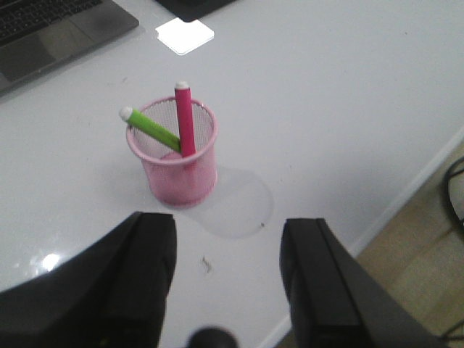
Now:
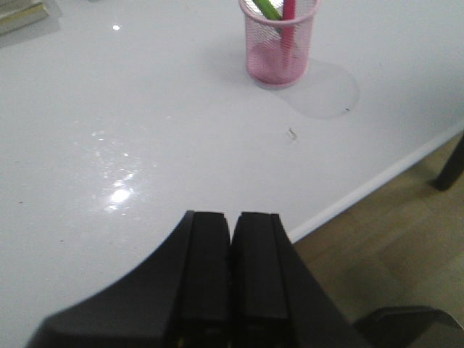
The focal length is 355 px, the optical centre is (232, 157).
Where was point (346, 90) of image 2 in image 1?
[259, 200]
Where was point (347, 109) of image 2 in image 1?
[262, 224]
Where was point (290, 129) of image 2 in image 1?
[204, 258]
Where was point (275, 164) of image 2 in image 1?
[192, 310]
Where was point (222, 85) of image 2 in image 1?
[125, 210]
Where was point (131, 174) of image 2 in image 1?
out of view
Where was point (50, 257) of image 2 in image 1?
out of view
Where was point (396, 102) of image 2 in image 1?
[310, 209]
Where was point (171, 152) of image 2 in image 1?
hidden
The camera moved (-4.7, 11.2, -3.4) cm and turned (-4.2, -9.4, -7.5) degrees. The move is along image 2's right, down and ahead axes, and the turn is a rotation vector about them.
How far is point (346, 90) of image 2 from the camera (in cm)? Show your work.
Match in image 1: (259, 200)
Lens distortion: small
Without the rotation = (259, 200) rotated by (4.2, 9.4, 7.5) degrees = (314, 182)
Shift in y = 182 - 90 = 92 px
Pixels from centre = 182 - 157 = 25 px
Depth = (focal length * move down - pixels from centre * move ahead) / shift = (355 * 11.2 - 25 * (-3.4)) / 92 = (3976 - (-85)) / 92 = 4061 / 92 = 44.1 cm
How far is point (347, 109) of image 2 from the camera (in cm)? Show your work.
Match in image 1: (262, 224)
Lens distortion: small
Without the rotation = (262, 224) rotated by (4.2, 9.4, 7.5) degrees = (314, 206)
Shift in y = 206 - 109 = 97 px
Pixels from centre = 206 - 157 = 49 px
Depth = (focal length * move down - pixels from centre * move ahead) / shift = (355 * 11.2 - 49 * (-3.4)) / 97 = (3976 - (-166.6)) / 97 = 4142.6 / 97 = 42.7 cm
